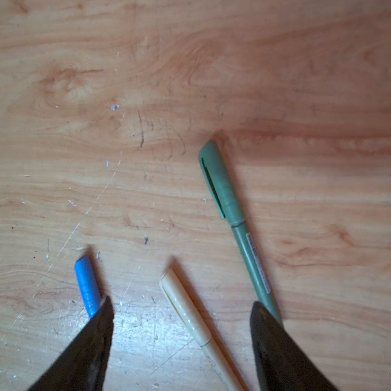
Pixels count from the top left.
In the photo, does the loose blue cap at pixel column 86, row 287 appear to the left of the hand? yes
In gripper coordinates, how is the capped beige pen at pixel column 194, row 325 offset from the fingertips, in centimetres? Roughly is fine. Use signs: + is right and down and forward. (1, 7, 4)
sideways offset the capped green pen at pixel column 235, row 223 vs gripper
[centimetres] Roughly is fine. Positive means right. 4
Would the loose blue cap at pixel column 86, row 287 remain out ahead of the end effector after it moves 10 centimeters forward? no
